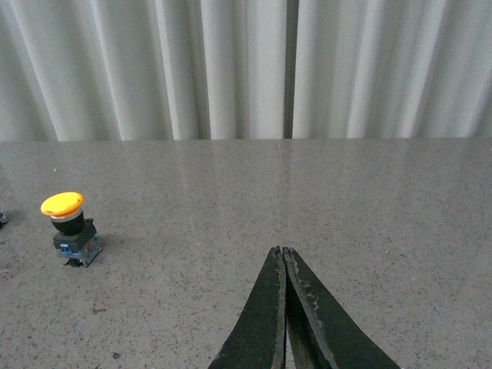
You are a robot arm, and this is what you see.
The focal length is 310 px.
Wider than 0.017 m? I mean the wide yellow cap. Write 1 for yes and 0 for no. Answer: 1
